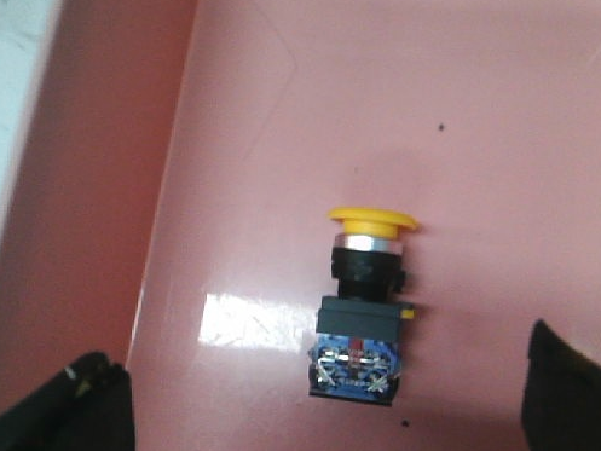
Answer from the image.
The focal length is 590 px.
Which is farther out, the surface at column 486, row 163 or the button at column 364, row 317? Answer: The surface at column 486, row 163
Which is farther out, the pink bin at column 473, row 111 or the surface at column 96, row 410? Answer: The pink bin at column 473, row 111
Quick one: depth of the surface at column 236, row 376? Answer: ~263 mm
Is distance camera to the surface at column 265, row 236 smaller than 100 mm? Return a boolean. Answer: False
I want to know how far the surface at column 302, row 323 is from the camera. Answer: ~264 mm
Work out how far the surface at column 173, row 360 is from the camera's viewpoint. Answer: ~268 mm
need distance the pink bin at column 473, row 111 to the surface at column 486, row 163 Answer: ~25 mm
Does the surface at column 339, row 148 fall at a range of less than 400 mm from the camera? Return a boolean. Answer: True
